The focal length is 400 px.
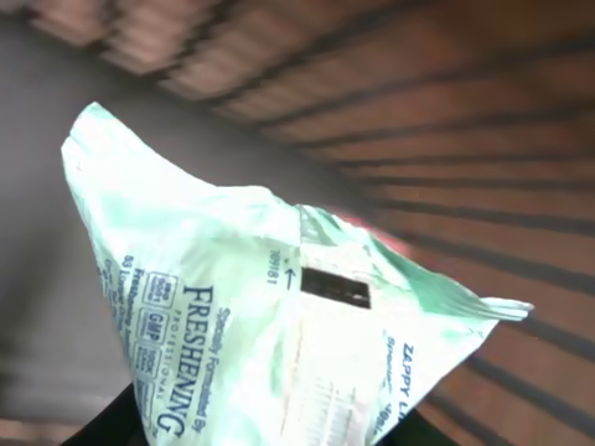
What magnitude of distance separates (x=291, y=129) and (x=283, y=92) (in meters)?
0.051

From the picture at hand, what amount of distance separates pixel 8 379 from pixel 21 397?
0.014 metres

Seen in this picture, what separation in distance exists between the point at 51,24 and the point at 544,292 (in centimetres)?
31.7

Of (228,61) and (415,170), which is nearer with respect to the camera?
(228,61)

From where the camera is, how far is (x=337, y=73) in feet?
0.571

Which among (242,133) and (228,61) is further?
(242,133)

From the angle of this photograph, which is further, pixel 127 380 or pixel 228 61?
pixel 127 380

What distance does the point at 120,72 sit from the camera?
9.17 inches

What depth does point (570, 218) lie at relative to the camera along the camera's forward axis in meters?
0.229

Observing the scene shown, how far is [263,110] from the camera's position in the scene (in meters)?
0.241

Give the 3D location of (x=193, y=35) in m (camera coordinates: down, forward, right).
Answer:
(-0.084, 0.176, -0.046)

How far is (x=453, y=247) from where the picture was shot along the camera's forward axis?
295 mm

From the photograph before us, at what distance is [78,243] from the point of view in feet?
0.790

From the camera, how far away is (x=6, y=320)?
23.0 cm

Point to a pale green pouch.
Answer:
(273,323)

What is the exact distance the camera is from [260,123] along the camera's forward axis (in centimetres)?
26.1

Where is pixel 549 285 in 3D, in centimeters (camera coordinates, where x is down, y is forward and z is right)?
(3.6, 24.3, 14.4)

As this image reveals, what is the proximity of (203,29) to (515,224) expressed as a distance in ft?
0.695
